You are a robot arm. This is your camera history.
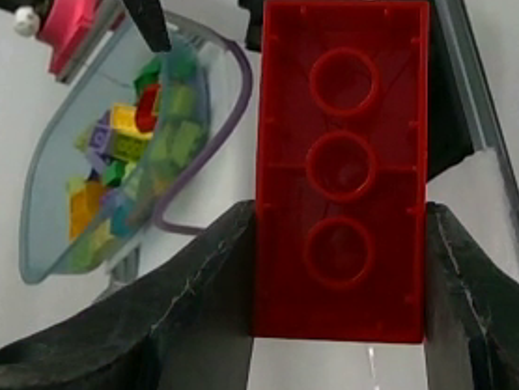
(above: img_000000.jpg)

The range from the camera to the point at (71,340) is 8.2 centimetres.
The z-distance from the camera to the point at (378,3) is 14.0 centimetres.
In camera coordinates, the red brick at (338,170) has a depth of 14.1 centimetres.
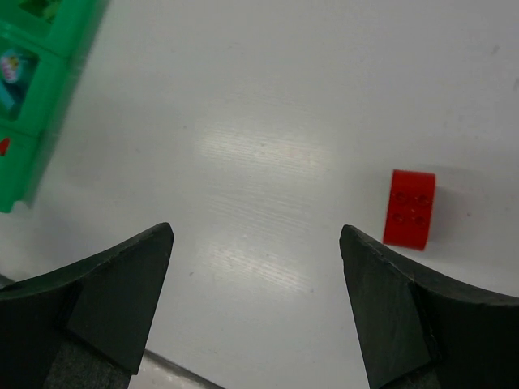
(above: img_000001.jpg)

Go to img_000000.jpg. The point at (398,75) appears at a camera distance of 14.0 centimetres.
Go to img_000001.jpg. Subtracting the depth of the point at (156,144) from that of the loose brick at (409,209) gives -17.0 centimetres.
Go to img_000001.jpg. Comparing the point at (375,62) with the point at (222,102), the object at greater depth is the point at (222,102).
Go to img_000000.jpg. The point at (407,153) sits 13.9 centimetres from the camera.
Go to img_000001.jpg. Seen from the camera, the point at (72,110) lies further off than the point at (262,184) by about 11.2 centimetres.
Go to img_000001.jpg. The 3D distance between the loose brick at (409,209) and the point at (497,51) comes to 17.9 centimetres.
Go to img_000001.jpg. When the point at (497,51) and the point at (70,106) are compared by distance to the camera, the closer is the point at (497,51).
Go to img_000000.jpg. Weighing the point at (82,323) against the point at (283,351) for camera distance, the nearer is the point at (82,323).
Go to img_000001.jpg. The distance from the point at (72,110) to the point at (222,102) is 25.1 centimetres.
